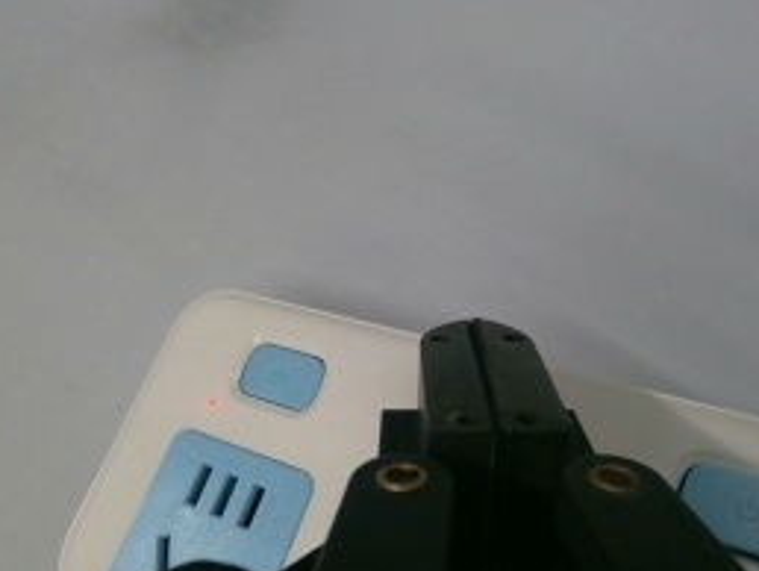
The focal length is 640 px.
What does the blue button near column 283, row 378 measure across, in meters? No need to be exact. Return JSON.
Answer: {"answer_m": 0.01}
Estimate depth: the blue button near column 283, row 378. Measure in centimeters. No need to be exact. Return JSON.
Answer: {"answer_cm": 12}
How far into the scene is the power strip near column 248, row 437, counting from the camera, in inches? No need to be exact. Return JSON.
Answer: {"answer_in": 5}
